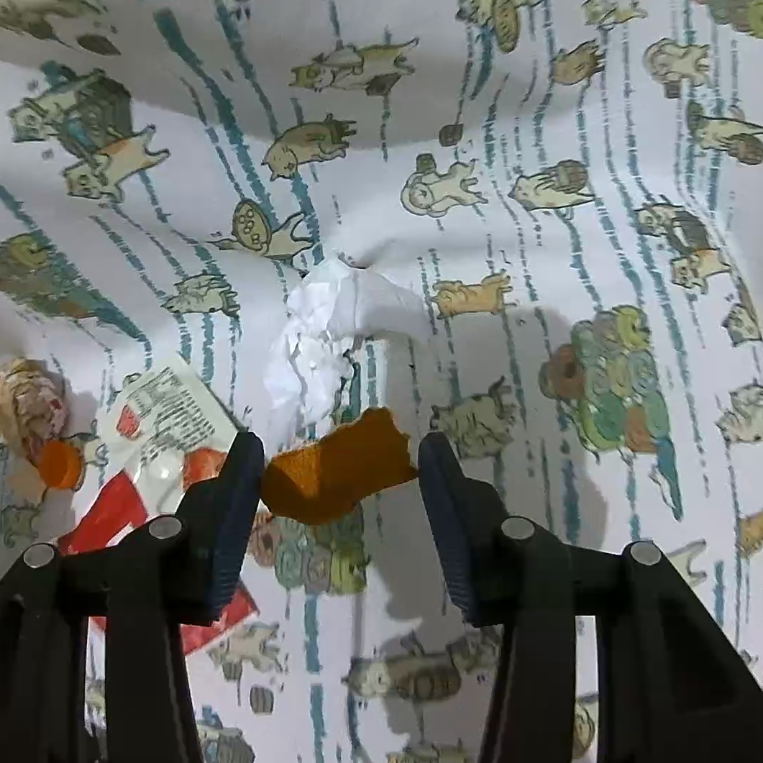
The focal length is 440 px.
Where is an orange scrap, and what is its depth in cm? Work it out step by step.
Position in the image: (315, 485)
Edge pixels: (267, 506), (407, 437)
Apparent span = sqrt((407 - 267)**2 + (506 - 437)**2) = 156 px
True span ~ 4.1 cm
Depth = focal length * true span / apparent span = 440 * 4.1 / 156 = 11.6 cm
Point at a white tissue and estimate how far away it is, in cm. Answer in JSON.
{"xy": [343, 303], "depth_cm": 20.1}
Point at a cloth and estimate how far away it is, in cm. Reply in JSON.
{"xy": [523, 83], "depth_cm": 16.7}
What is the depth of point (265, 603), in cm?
17.9
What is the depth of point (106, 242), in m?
0.179
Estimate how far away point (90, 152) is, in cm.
13.7
